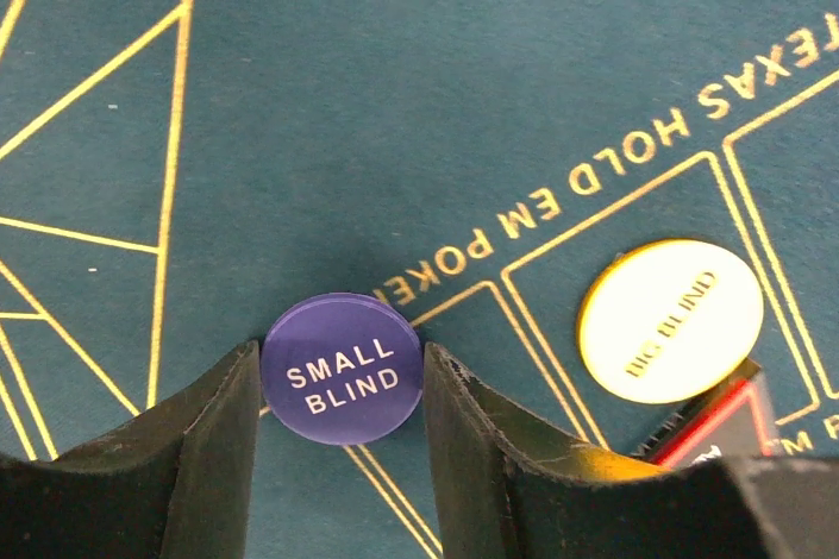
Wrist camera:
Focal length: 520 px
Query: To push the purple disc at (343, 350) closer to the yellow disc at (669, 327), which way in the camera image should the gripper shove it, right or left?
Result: Right
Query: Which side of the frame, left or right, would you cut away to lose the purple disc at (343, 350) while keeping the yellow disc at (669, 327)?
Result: Left
